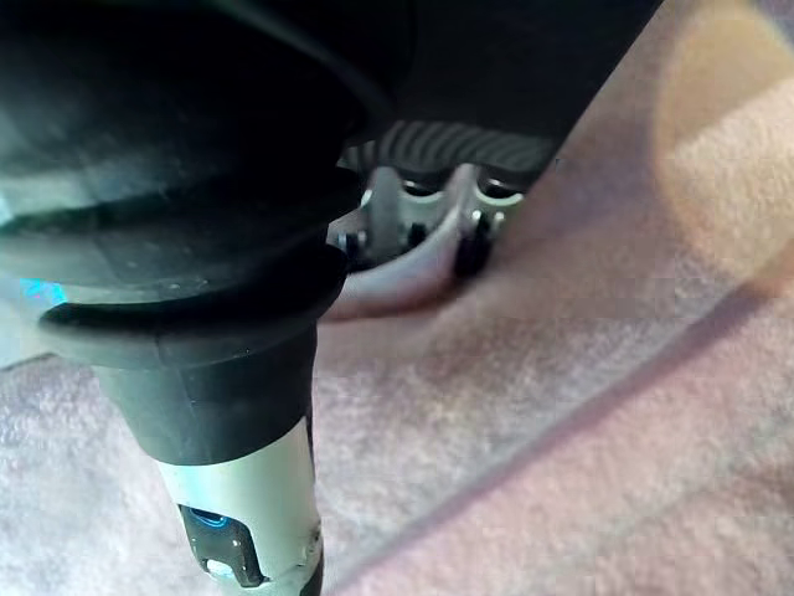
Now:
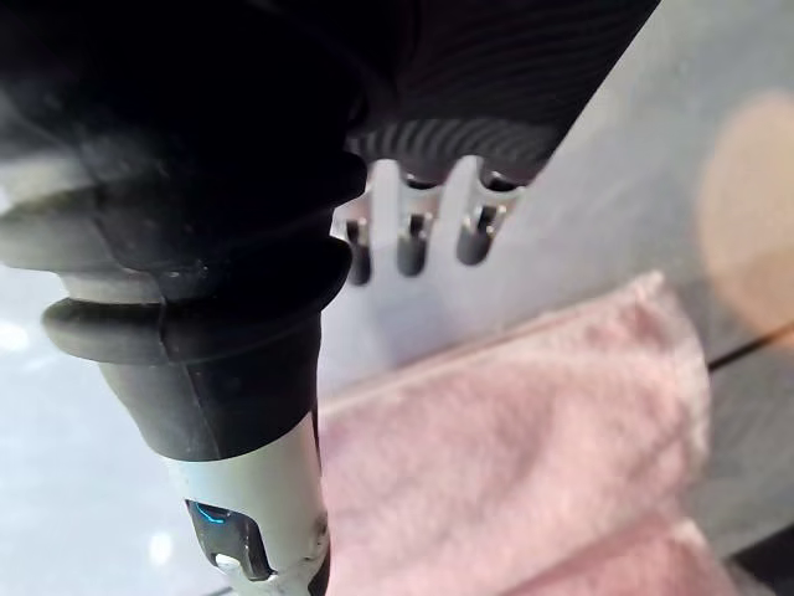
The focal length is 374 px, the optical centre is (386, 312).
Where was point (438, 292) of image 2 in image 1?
hidden
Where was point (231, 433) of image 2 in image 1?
on the gripper
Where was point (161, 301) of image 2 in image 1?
on the gripper
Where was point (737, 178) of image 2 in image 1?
out of view
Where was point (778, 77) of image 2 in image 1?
out of view
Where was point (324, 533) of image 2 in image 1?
on the gripper
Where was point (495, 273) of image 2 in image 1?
hidden
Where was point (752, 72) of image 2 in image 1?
out of view
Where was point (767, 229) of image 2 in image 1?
out of view
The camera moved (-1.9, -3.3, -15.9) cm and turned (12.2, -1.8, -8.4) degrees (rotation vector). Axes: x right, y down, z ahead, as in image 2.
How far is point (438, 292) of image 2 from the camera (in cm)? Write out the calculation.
In image 1: hidden, so can't triangulate
Depth: about 32.7 cm
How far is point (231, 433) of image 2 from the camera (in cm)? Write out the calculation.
In image 1: it moves with the camera, so can't triangulate
Depth: about 7.2 cm
